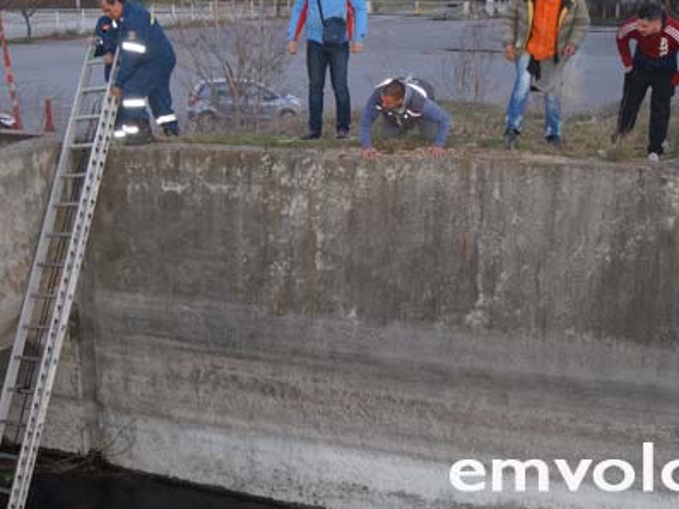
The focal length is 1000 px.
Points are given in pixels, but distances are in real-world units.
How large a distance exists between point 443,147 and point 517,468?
305cm

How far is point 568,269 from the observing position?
9.03 metres

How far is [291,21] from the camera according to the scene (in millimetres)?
10510

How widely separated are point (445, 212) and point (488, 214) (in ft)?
1.25

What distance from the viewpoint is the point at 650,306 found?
29.2ft

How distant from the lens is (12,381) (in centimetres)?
904

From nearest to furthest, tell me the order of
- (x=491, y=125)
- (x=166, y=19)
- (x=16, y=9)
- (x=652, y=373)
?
(x=652, y=373) → (x=491, y=125) → (x=166, y=19) → (x=16, y=9)

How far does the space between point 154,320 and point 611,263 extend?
14.5 ft

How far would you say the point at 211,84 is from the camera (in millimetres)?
14626

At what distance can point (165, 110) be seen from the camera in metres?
10.5

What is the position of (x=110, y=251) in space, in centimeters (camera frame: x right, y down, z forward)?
(-236, -2, 1009)

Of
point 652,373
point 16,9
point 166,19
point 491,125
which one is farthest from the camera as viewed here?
point 16,9

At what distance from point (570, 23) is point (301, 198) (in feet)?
10.0

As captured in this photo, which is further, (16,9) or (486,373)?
(16,9)

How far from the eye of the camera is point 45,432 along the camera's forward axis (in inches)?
424

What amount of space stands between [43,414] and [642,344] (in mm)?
5361

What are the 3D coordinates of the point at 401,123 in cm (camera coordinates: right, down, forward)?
(61, -132, 1015)

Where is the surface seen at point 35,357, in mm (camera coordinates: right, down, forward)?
(-2883, 985, 9228)

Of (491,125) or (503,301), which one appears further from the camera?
(491,125)

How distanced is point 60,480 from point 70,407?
31.2 inches

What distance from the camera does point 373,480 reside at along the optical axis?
32.1ft

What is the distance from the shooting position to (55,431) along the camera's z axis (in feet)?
35.2

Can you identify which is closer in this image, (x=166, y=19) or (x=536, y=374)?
(x=536, y=374)
